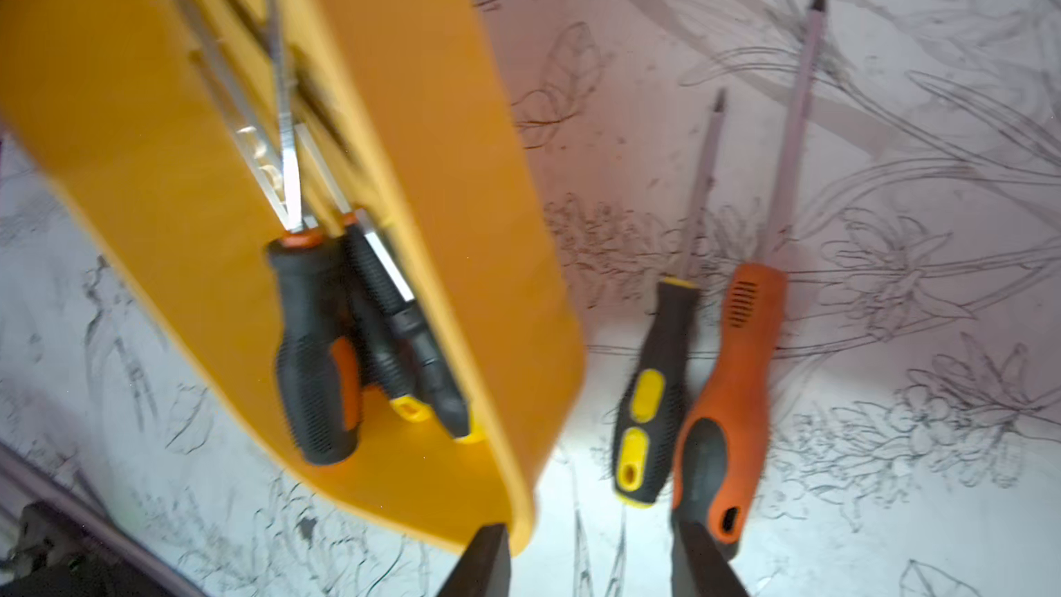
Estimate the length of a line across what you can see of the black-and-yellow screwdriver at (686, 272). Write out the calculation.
Physical span ~ 13.6 cm
Endpoints: (628, 502), (718, 147)
Span in the image = sqrt((718 - 628)**2 + (502 - 147)**2) = 366 px
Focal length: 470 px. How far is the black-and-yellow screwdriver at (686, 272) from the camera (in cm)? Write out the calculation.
Depth = focal length * physical span / span in the image = 470 * 13.6 / 366 = 17.5 cm
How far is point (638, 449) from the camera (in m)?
0.175
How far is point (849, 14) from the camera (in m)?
0.176
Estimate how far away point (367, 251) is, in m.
0.190
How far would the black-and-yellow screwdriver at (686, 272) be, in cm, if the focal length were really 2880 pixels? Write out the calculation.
Depth = focal length * physical span / span in the image = 2880 * 13.6 / 366 = 107.0 cm
